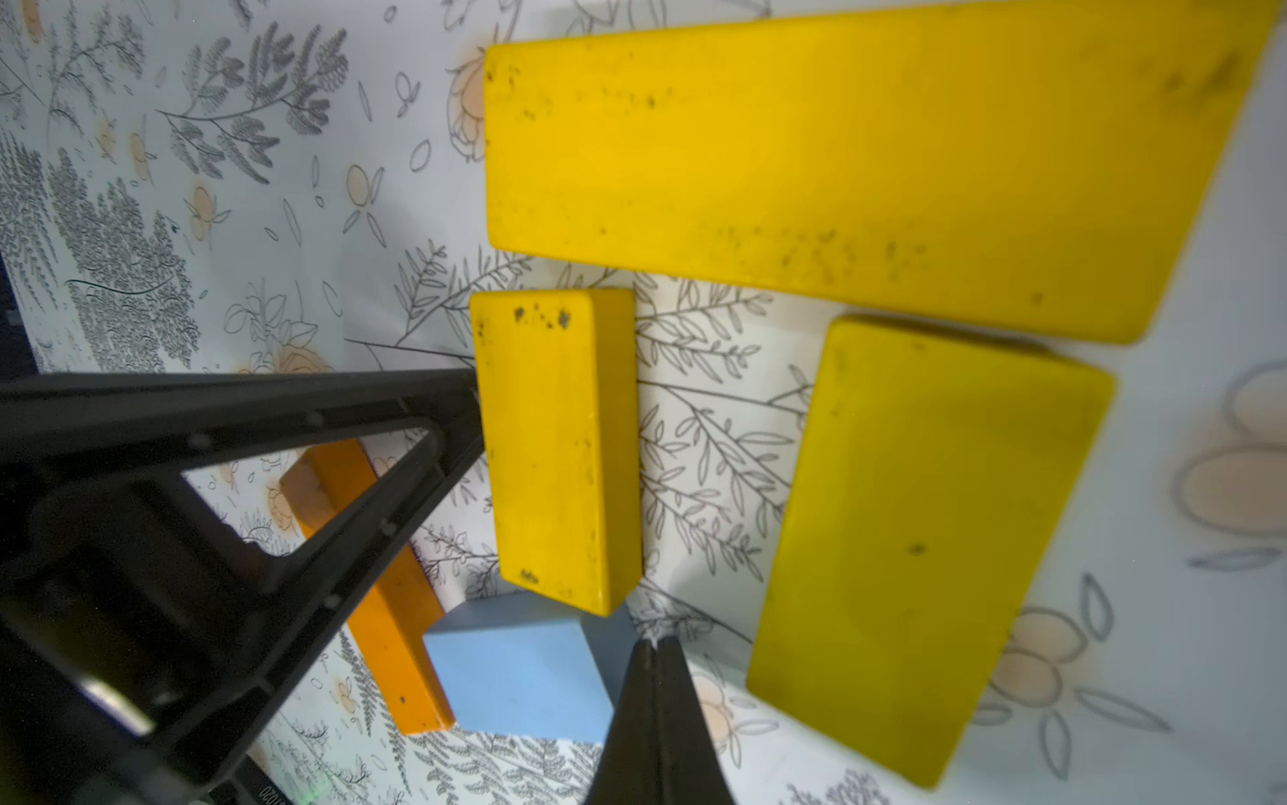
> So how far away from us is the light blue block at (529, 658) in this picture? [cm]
about 10.2 centimeters
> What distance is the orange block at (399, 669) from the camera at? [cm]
about 13.6 centimeters
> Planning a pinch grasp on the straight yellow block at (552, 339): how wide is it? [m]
about 0.032 meters
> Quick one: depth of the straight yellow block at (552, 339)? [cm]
about 8.1 centimeters
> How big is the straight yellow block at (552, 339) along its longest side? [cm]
about 5.8 centimeters
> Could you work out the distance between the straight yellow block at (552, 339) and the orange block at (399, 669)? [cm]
about 11.6 centimeters
